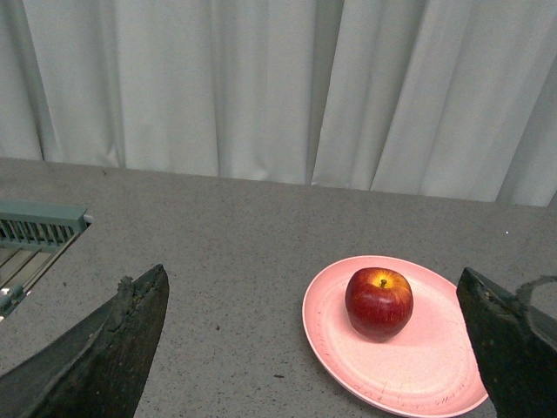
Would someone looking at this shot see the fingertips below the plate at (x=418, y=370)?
No.

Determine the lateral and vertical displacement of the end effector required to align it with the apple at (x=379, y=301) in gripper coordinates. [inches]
It's 4.0 inches to the right and 8.1 inches down.

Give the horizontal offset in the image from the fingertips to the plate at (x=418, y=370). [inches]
Maybe 5.8 inches to the right.

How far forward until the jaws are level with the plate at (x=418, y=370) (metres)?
It's 0.168 metres.

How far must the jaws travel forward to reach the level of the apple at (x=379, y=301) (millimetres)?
Looks like 202 millimetres.

